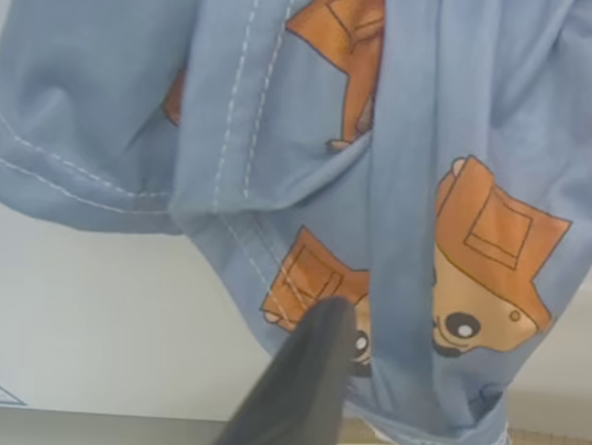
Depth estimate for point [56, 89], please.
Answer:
17.0 cm
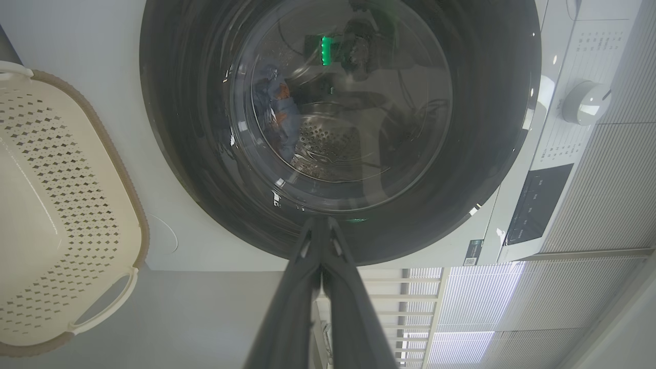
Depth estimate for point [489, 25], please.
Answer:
25.2 cm
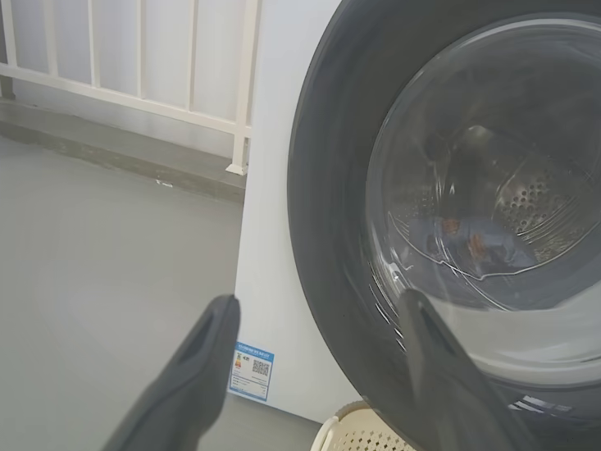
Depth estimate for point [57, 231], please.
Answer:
114.0 cm
